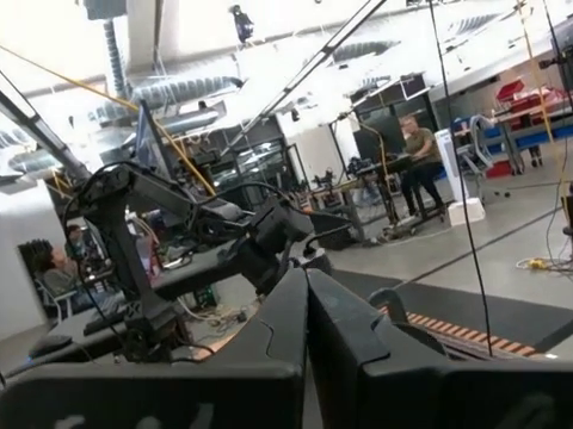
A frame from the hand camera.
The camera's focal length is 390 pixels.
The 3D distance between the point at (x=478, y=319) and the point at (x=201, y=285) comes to 178 centimetres.
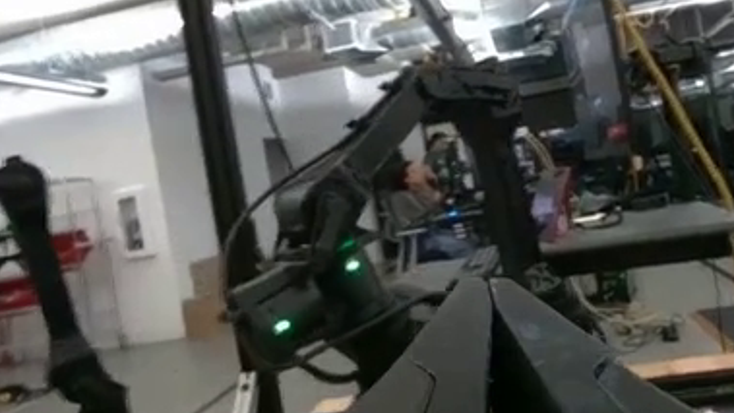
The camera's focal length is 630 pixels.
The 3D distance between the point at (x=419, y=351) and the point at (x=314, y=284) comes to 48 centimetres.
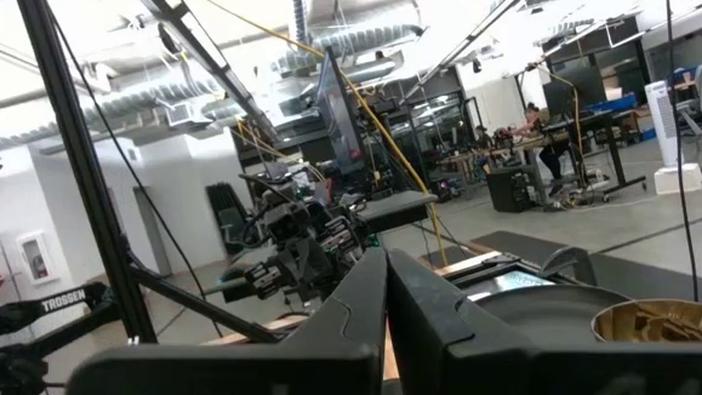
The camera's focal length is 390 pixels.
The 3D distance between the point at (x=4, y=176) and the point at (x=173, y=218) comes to 185 centimetres.
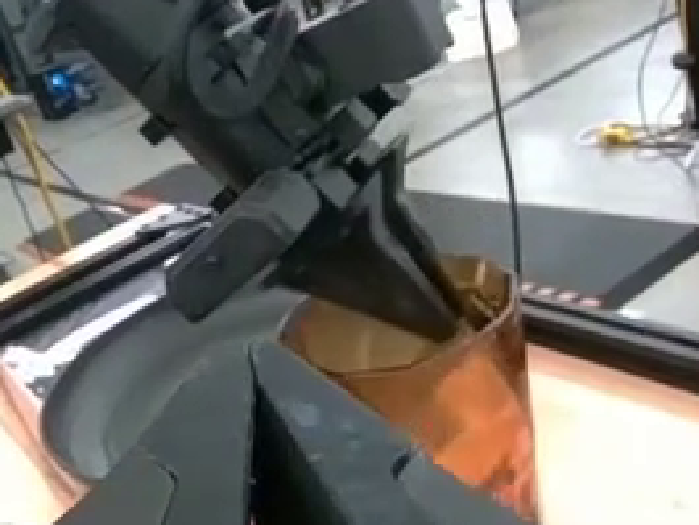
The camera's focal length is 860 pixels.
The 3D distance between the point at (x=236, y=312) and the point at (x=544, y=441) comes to 23 centimetres.
